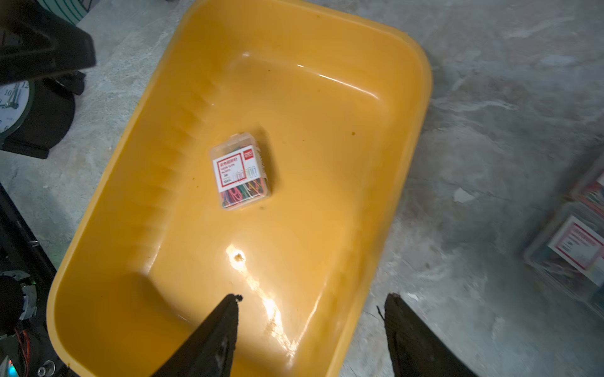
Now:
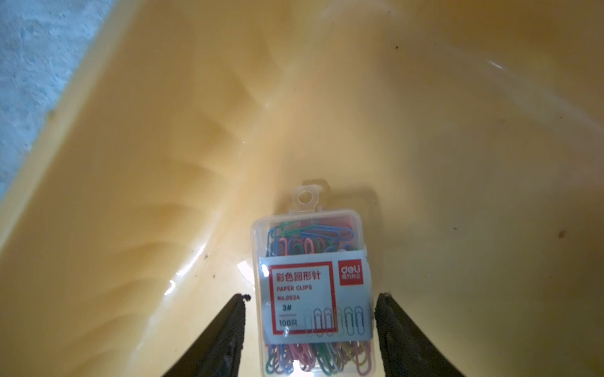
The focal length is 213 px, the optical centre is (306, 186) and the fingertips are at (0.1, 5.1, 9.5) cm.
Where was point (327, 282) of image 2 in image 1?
[240, 160]
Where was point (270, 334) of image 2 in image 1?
[220, 187]
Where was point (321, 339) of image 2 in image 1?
[241, 183]
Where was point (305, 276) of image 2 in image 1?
[231, 161]
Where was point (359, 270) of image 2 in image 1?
[251, 152]
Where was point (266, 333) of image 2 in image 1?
[219, 188]
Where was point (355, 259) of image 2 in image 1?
[249, 149]
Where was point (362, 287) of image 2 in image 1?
[253, 158]
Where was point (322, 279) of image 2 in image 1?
[238, 160]
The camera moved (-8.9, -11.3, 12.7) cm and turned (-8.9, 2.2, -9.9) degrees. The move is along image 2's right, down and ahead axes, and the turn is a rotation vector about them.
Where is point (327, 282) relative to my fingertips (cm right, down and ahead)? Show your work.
In image 1: (240, 160)
Lens distortion: small
Without the rotation = (240, 160) rotated by (8.9, -2.2, 9.9) degrees = (237, 113)
Shift in y = 113 - 282 = -169 px
Pixels from centre = 113 - 186 = -73 px
Depth = (focal length · move down - pixels from centre · move ahead) / shift = (213 · (-11.3) - (-73) · 12.7) / (-169) = (-2406.9 - (-927.1)) / (-169) = -1479.8 / (-169) = 8.8 cm
Right of the camera ≈ 0.9 cm
Down from the camera ≈ 3.7 cm
Offset = (right, down, depth) - fingertips = (0.9, 3.7, 8.8) - (0.1, 5.1, 9.5) = (0.8, -1.4, -0.7) cm
Between the fingers? maybe
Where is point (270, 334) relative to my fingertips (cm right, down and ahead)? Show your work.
In image 1: (220, 187)
Lens distortion: small
Without the rotation = (220, 187) rotated by (8.9, -2.2, 9.9) degrees = (213, 137)
Shift in y = 137 - 334 = -197 px
Pixels from centre = 137 - 186 = -49 px
Depth = (focal length · move down - pixels from centre · move ahead) / shift = (213 · (-11.3) - (-49) · 12.7) / (-197) = (-2406.9 - (-622.3)) / (-197) = -1784.6 / (-197) = 9.1 cm
Right of the camera ≈ -1.6 cm
Down from the camera ≈ 5.9 cm
Offset = (right, down, depth) - fingertips = (-1.6, 5.9, 9.1) - (0.1, 5.1, 9.5) = (-1.7, 0.8, -0.4) cm
Between the fingers? yes
